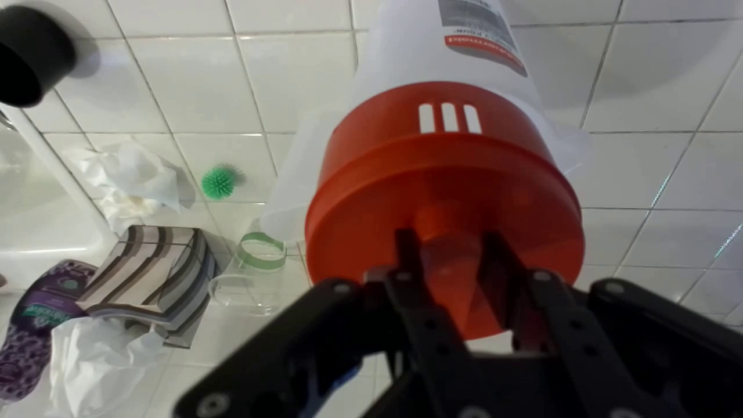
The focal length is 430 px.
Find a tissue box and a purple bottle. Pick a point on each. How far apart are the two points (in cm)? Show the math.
Tissue box: pixel (148, 286), depth ≈ 54.7 cm
Purple bottle: pixel (47, 306), depth ≈ 64.3 cm
Offset across the image ≈ 20.8 cm
Depth offset = 64.3 - 54.7 = 9.6 cm
Distance = sqrt(offset across the image^2 + depth offset^2) = sqrt(20.8^2 + 9.6^2) = 22.9 cm
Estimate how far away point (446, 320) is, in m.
0.10
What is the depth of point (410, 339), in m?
0.09
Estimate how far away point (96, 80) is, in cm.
45.3
